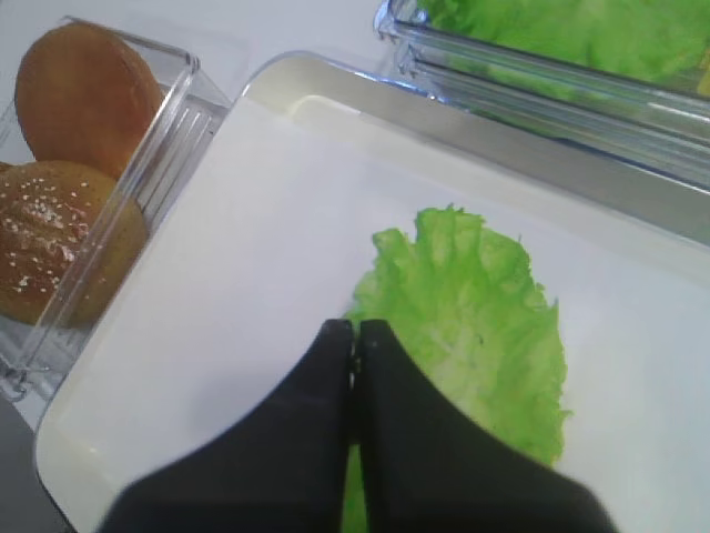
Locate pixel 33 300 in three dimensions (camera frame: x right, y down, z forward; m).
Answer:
(-0.168, 0.026, 0.284)

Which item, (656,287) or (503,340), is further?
(656,287)

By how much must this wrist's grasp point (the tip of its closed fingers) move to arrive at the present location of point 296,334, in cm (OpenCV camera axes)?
(-2.8, 1.5, 13.1)

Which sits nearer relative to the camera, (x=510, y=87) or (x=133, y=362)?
(x=510, y=87)

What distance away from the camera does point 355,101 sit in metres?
0.28

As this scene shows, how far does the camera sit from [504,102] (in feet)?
0.67

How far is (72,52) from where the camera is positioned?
0.31 meters

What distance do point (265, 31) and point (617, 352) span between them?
270 mm

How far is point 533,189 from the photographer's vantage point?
23.1 centimetres

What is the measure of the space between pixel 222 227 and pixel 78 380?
4.34 inches

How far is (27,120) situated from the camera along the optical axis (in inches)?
13.09

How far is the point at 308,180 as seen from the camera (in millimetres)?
281

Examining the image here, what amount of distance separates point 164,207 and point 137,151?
50mm

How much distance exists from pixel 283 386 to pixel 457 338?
68mm

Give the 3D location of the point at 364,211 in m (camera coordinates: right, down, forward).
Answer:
(0.003, -0.018, 0.262)

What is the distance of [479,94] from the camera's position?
0.21 metres

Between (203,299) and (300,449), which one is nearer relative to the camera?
(300,449)

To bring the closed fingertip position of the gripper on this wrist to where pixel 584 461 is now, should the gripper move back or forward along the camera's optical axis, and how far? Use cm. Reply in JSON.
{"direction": "forward", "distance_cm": 6.9}

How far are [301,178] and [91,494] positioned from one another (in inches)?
7.28

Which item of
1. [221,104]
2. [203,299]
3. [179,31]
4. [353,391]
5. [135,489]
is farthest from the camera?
[179,31]

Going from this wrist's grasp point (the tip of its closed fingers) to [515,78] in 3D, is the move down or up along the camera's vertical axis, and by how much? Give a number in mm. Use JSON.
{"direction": "up", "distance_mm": 84}

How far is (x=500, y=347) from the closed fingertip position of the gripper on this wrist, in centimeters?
4.3

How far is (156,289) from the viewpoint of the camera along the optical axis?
0.29 m

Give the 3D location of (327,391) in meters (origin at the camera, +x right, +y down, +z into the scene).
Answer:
(-0.005, 0.022, 0.085)

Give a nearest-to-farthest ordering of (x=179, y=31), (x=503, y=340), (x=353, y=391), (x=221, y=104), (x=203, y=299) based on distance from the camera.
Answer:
(x=353, y=391) → (x=503, y=340) → (x=203, y=299) → (x=221, y=104) → (x=179, y=31)

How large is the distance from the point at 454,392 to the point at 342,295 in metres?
0.12

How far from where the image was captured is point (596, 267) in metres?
0.21
